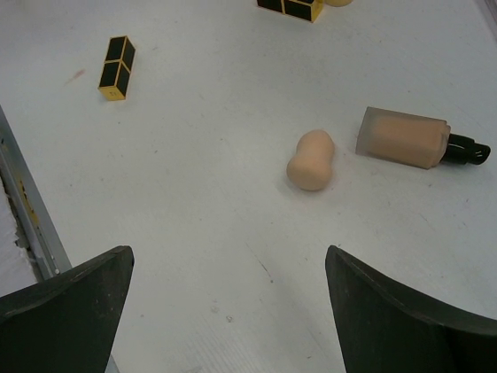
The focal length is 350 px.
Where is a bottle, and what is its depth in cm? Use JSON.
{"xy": [423, 142], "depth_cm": 27.8}
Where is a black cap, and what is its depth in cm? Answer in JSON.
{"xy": [462, 151], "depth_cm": 27.5}
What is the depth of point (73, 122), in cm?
40.9
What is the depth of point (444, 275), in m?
0.271
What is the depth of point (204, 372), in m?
0.286
